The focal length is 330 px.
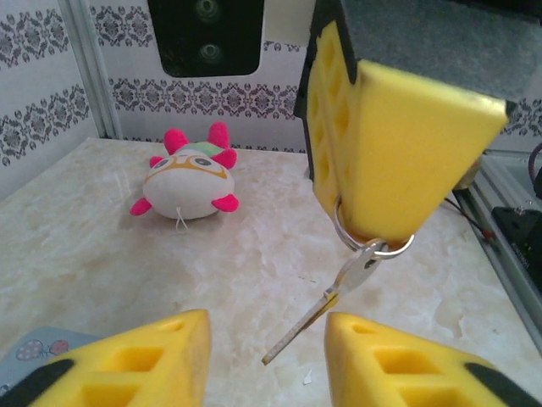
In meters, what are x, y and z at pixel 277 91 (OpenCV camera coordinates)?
(0.024, -0.230, 0.666)

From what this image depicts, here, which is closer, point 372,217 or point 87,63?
point 372,217

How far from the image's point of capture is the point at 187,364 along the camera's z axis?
0.241ft

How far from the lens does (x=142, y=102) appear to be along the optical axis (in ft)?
2.387

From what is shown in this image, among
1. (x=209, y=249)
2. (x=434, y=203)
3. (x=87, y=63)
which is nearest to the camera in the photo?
(x=434, y=203)

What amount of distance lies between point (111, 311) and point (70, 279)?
0.259 feet

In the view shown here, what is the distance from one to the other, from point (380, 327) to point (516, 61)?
6.9 cm

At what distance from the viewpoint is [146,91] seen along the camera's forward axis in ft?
2.335

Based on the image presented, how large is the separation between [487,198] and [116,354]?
0.591 m

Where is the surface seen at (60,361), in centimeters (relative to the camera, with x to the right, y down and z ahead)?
(-3.9, 3.0, 6.3)

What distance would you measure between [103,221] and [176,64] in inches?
15.78

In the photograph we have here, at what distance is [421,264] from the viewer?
1.333 ft

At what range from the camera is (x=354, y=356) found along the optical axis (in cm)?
6.6

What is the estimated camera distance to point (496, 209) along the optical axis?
484 mm

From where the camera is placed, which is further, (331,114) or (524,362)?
(524,362)

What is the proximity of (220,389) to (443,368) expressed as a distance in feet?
0.884

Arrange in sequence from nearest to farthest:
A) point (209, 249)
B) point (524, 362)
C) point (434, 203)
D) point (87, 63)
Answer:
point (434, 203) → point (524, 362) → point (209, 249) → point (87, 63)

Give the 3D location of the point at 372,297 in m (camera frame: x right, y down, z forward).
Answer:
(0.118, 0.100, 0.366)

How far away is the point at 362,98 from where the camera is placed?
73 mm

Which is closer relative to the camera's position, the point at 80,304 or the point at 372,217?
the point at 372,217

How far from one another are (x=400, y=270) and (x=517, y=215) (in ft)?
0.734

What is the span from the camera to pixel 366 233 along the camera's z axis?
8.1 cm

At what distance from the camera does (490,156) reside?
635mm
